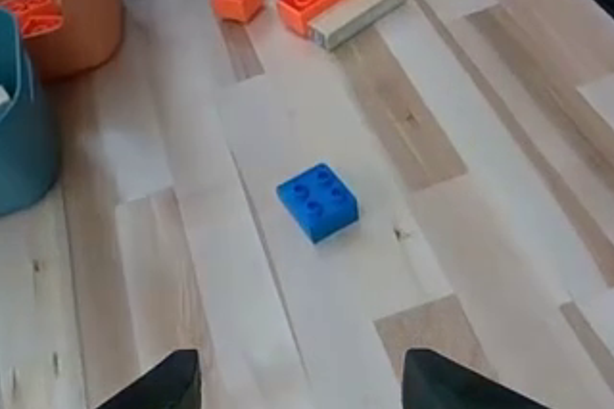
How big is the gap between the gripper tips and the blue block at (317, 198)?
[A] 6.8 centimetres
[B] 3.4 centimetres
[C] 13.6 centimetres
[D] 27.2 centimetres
D
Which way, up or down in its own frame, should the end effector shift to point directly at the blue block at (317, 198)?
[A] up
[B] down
B
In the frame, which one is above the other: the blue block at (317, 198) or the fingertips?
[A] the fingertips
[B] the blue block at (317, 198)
B
